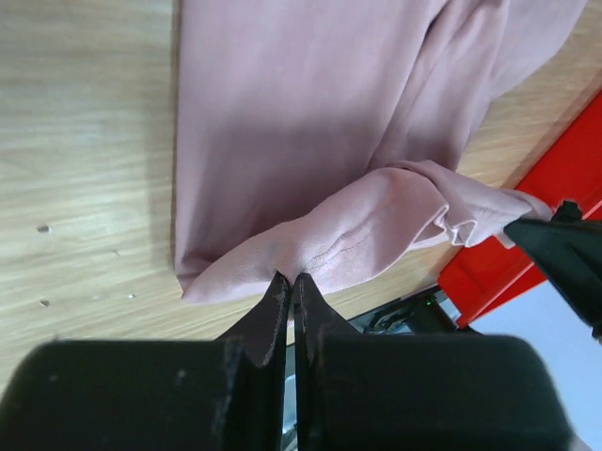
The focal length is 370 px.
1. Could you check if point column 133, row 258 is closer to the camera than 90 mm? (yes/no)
no
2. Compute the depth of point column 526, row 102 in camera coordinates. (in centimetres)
roughly 30.2 cm
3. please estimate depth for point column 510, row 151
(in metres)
roughly 0.357 m
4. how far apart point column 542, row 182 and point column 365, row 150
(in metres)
roughly 0.305 m
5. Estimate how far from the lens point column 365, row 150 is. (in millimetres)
roughly 217 mm
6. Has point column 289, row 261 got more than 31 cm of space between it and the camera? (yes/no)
no
